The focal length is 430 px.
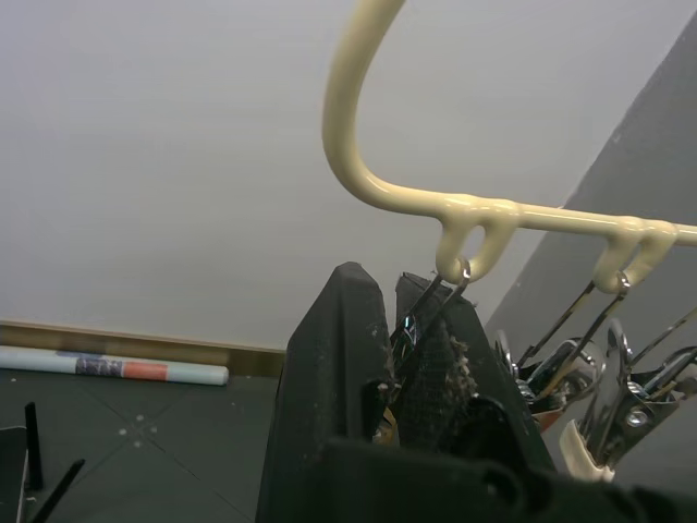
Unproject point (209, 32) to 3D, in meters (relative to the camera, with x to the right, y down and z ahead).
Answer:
(-0.153, -0.251, 0.462)

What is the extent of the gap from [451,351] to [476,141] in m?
0.558

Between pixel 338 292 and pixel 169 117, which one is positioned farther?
pixel 169 117

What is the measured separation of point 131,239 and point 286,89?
0.313m

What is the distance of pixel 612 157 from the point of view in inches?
23.45

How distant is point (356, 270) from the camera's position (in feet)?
0.285

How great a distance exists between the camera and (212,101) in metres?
0.508

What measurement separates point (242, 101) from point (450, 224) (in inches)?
19.24

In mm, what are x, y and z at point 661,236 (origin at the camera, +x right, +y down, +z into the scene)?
(75, -6, 103)

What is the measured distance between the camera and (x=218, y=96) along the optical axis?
505 mm

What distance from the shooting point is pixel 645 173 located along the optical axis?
558 mm

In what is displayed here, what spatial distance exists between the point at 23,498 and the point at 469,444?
2.284 feet

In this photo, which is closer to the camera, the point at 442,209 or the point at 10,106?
the point at 442,209

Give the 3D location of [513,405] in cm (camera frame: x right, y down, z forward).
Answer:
(2.4, 2.1, 6.3)

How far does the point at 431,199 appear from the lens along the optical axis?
0.083m

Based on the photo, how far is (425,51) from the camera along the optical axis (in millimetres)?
492

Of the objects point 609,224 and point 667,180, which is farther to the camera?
point 667,180

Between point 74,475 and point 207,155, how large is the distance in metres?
0.470

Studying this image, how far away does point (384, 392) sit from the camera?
6.2cm

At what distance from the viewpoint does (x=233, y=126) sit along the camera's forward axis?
20.81 inches

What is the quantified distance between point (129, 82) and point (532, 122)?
1.656 ft
